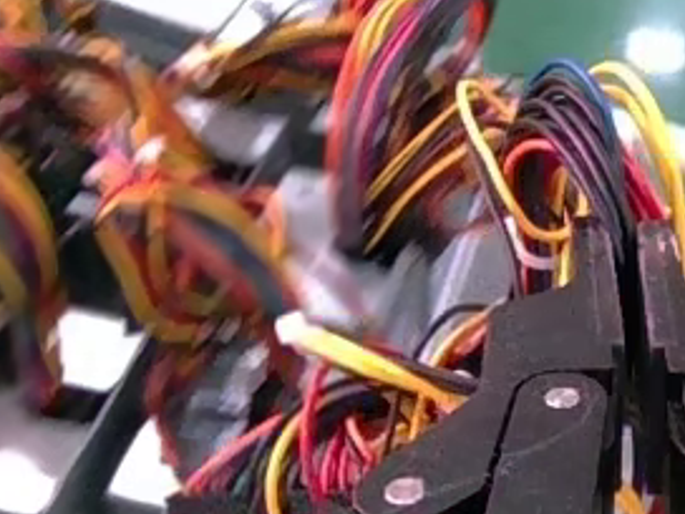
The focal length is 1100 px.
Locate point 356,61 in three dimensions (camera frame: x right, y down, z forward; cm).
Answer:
(0.8, -8.1, 46.0)

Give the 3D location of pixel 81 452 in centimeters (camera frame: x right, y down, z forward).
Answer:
(-8.9, 6.9, 41.2)

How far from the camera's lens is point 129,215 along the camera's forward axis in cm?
36.5

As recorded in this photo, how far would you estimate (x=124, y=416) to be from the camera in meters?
0.43

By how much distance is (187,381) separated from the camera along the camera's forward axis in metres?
0.42

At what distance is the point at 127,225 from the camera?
367 millimetres

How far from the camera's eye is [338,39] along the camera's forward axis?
0.49 m

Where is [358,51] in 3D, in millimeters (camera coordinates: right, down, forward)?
(9, -85, 462)

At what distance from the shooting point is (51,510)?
396mm

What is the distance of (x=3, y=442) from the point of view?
41.4 centimetres

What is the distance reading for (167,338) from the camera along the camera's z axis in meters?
0.40

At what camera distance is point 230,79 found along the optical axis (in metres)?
0.50
